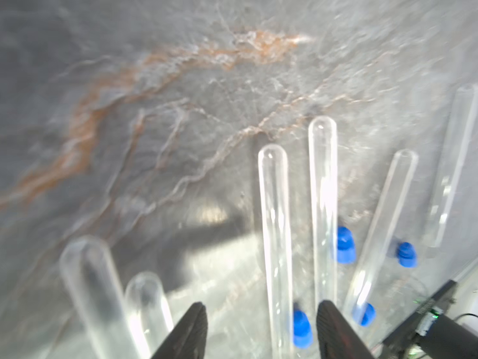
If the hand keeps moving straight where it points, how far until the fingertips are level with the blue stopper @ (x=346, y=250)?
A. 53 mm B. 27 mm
A
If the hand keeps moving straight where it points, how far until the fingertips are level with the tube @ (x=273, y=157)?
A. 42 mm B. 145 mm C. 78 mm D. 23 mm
A
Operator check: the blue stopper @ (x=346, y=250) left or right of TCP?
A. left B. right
B
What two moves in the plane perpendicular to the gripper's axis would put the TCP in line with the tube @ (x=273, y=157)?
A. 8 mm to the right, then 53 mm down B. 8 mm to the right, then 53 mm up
B
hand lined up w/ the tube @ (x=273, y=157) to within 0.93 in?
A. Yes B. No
B
